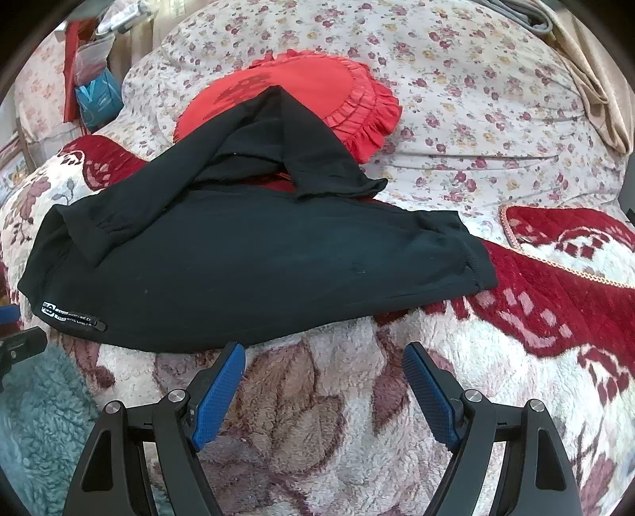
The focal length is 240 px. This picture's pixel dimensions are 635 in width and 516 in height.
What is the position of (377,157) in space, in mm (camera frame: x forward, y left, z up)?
(400, -107, 227)

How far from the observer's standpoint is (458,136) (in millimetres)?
346

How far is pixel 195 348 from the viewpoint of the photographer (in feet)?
0.454

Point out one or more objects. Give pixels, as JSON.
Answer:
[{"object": "beige cloth", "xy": [591, 79]}]

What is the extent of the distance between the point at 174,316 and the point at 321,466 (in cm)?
13.4

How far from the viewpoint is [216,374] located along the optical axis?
0.085 m

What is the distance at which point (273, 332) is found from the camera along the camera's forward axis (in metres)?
0.146

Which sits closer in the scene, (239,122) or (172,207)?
(172,207)

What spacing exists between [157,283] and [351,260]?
15.1 cm

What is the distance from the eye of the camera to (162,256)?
0.593ft

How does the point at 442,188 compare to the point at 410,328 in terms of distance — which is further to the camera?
the point at 442,188

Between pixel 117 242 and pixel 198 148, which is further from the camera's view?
pixel 198 148

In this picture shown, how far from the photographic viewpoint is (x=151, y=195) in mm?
221

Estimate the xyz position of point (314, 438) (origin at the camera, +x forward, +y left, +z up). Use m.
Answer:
(0.114, 0.003, -0.086)

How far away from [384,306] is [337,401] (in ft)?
0.214

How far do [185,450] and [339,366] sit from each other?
105 mm

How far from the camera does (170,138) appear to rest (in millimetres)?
441

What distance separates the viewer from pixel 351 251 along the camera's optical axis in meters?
0.183
